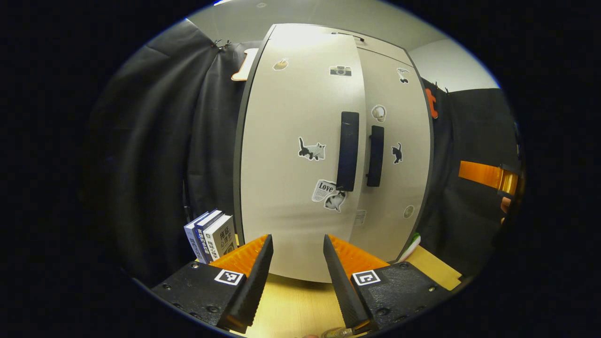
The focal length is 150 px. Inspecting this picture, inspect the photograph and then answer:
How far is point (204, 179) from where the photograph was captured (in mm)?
606

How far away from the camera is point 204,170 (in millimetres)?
603

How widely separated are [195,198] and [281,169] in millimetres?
608

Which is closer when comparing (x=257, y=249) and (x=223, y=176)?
(x=257, y=249)

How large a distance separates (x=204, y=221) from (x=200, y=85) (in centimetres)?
70.5

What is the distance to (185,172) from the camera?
544 mm

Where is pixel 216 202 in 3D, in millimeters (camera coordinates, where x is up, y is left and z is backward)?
(-175, 419, -656)

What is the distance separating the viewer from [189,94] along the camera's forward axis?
45.3 cm

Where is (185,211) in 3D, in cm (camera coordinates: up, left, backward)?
(-21.7, 55.8, -55.2)

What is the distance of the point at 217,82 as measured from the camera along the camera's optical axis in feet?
1.844

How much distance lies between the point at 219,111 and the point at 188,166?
0.331 m

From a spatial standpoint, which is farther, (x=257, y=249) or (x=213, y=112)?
(x=213, y=112)

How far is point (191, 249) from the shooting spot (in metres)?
0.522

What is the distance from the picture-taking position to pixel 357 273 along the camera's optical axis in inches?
2.45

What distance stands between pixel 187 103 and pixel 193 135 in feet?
0.580

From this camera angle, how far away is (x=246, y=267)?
7.3cm

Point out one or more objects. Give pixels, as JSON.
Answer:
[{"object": "white two-door cabinet", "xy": [300, 155]}, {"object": "shared cabinet", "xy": [324, 155]}]

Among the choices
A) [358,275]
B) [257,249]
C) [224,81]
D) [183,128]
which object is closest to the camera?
[358,275]
